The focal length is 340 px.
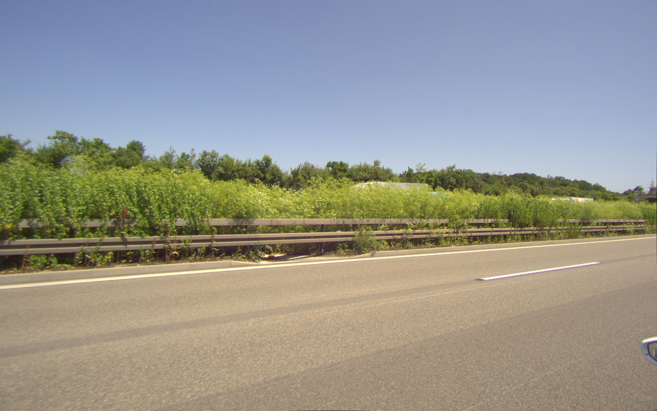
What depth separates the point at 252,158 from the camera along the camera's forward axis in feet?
123

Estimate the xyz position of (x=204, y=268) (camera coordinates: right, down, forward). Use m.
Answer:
(-3.07, 1.42, 8.21)

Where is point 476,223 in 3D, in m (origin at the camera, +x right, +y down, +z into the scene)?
(6.83, 0.71, 15.87)

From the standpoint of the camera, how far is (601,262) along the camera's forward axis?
1014 centimetres

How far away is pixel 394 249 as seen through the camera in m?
11.9

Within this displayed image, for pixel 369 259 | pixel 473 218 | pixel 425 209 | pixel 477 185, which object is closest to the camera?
pixel 369 259

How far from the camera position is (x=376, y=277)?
7.60 metres

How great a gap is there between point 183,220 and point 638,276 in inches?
443

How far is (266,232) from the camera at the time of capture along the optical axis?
32.5 feet

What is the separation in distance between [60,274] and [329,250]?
23.0 feet

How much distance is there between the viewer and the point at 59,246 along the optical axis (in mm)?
7450

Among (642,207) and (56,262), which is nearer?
(56,262)

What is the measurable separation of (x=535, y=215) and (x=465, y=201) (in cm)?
574

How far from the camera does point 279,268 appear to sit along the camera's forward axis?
8.45 meters

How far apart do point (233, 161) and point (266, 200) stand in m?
27.3

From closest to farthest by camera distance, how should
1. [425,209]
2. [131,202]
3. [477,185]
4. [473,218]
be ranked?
[131,202], [425,209], [473,218], [477,185]

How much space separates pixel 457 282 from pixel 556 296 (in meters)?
1.76

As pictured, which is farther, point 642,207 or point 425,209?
point 642,207

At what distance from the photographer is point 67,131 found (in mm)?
29163

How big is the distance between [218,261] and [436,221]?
8434 mm

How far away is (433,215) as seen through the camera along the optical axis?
14165 millimetres

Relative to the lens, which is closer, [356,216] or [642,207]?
[356,216]

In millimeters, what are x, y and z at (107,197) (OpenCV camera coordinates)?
(-5395, -237, 8139)
